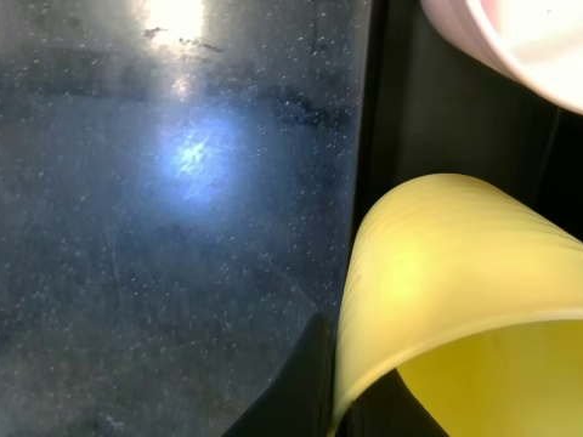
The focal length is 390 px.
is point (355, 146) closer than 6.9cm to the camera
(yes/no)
no

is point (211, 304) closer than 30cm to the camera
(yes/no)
yes

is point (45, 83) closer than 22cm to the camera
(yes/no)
yes

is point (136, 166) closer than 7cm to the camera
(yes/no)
no

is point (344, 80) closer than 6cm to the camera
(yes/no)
no

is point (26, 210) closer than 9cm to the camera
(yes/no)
no

